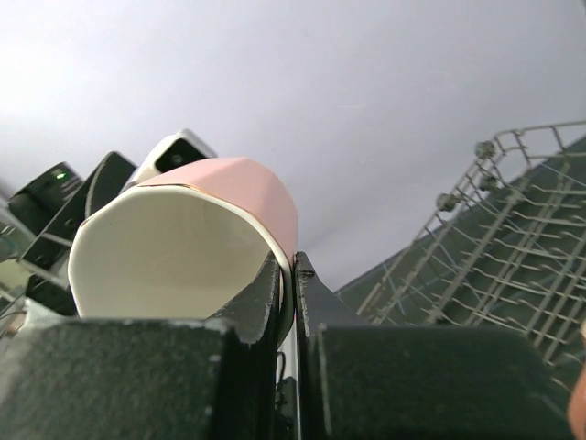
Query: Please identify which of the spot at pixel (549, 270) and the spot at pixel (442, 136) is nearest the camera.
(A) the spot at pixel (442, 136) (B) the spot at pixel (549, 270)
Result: B
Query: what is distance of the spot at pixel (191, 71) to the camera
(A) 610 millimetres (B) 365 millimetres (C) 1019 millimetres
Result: A
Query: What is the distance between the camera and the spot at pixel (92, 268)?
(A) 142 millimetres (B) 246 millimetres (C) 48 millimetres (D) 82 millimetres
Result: A
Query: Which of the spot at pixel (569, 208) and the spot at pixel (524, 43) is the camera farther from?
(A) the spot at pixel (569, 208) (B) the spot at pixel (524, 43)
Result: B
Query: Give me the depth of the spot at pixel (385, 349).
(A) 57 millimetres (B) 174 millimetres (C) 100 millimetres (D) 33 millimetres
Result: D
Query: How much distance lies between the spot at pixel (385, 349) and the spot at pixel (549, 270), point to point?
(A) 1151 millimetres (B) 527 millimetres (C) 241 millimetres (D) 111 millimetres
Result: B
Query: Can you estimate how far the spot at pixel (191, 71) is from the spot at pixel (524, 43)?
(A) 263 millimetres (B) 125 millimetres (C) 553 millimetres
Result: C
